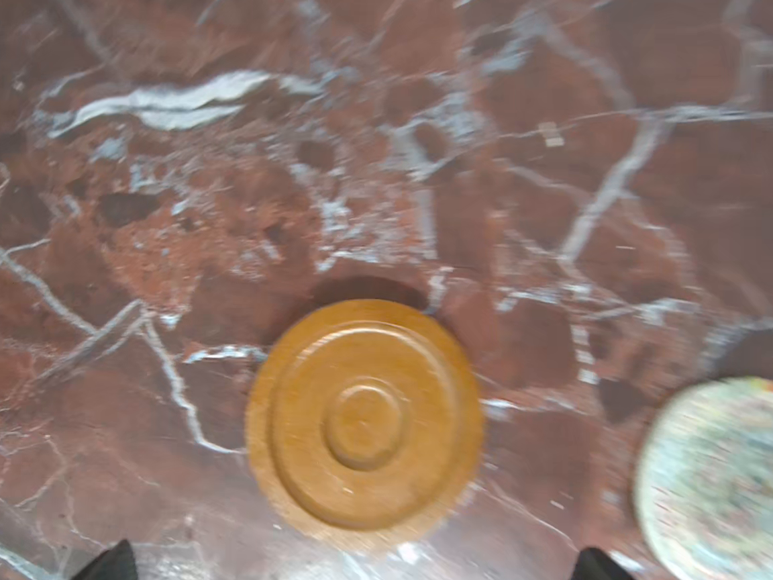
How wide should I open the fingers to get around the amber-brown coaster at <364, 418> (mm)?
108 millimetres

